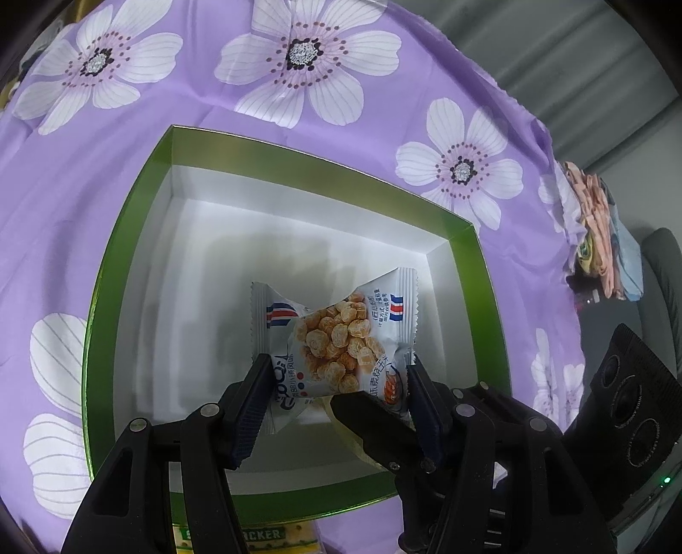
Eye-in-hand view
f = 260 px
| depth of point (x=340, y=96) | 27.2 cm |
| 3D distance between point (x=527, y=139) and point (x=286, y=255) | 43.7 cm |
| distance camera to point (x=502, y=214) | 39.9 cm |
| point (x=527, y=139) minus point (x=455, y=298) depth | 6.0 cm |
